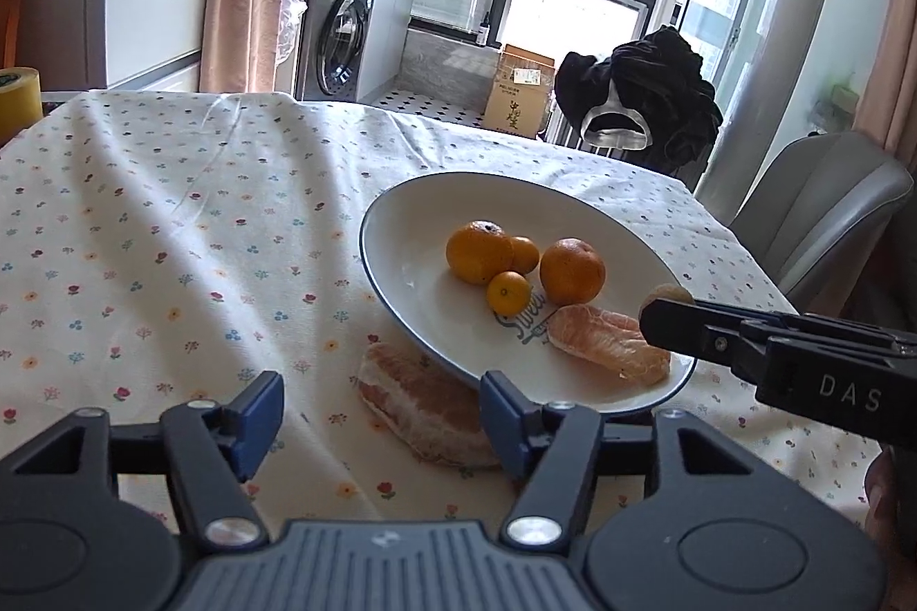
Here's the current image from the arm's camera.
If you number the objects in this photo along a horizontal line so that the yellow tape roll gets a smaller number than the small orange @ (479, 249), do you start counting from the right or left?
left

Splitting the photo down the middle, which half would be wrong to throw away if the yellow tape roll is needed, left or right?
left

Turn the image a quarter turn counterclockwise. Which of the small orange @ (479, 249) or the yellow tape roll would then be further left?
the yellow tape roll

